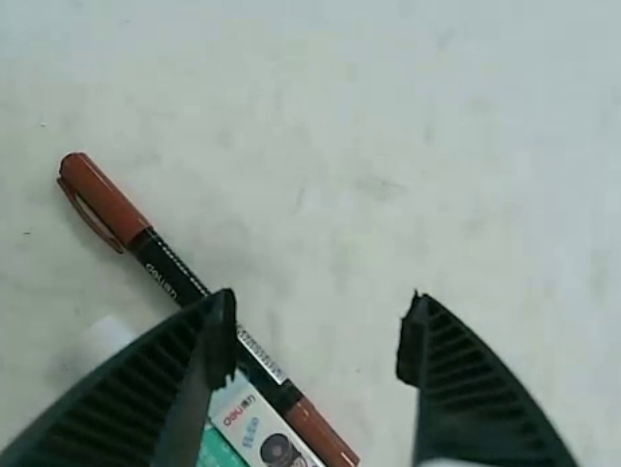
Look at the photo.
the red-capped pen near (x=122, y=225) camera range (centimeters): 20.7
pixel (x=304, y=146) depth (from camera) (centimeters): 23.8
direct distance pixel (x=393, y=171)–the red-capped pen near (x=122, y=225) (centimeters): 10.4
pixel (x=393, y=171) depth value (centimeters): 23.6
